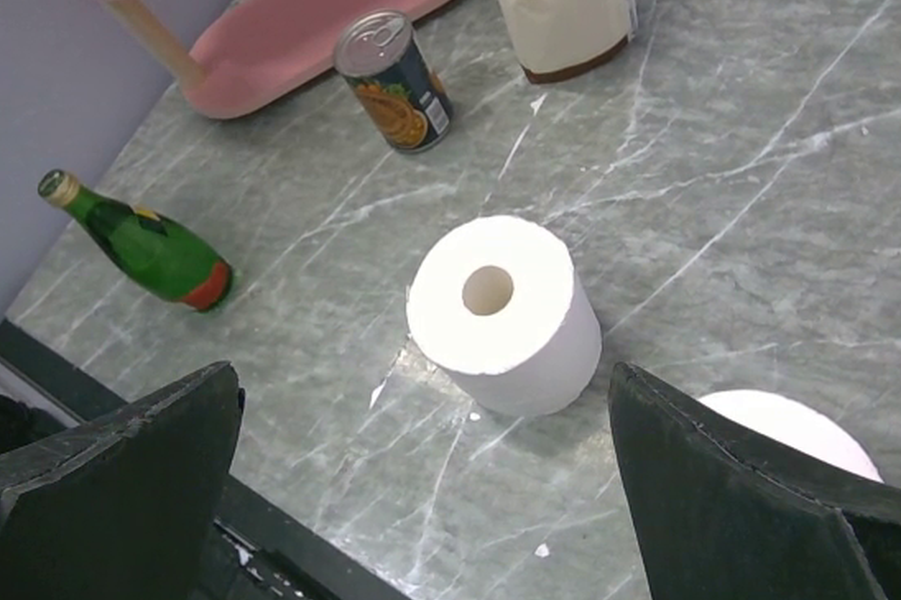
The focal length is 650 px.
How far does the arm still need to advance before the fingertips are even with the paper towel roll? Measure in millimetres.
168 mm
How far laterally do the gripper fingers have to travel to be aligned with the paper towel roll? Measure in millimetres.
right by 37 mm
